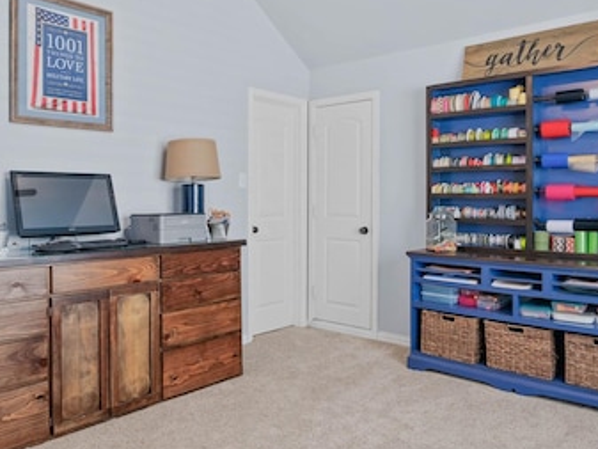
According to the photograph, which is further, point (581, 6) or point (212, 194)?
point (212, 194)

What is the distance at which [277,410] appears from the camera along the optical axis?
9.87 feet

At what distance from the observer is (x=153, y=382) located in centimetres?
307

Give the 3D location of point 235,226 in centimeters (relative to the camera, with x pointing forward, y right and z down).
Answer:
(424, -50, 1)

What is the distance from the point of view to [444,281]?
362 cm

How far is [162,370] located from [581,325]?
2.35 meters

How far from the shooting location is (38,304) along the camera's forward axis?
2.59 meters

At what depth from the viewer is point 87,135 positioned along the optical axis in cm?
330

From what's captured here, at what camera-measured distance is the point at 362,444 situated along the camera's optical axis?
263 cm

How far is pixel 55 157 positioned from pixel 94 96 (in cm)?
46

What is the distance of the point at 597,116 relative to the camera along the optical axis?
11.3 ft

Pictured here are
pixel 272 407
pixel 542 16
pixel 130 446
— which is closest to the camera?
pixel 130 446

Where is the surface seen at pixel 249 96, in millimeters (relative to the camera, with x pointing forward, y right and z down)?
(4346, -404, -1034)

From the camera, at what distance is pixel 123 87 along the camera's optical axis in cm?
347

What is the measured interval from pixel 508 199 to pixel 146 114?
8.31 feet

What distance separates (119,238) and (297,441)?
165 cm

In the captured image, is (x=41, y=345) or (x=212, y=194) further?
(x=212, y=194)

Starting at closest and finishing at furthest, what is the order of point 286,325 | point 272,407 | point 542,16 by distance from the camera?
point 272,407
point 542,16
point 286,325

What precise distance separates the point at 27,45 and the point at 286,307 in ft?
9.49

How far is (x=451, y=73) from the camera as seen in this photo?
4.06 m

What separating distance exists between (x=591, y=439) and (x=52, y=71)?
344 centimetres

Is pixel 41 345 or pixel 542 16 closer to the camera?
pixel 41 345

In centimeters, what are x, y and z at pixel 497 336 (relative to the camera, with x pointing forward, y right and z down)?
(339, 120, 67)
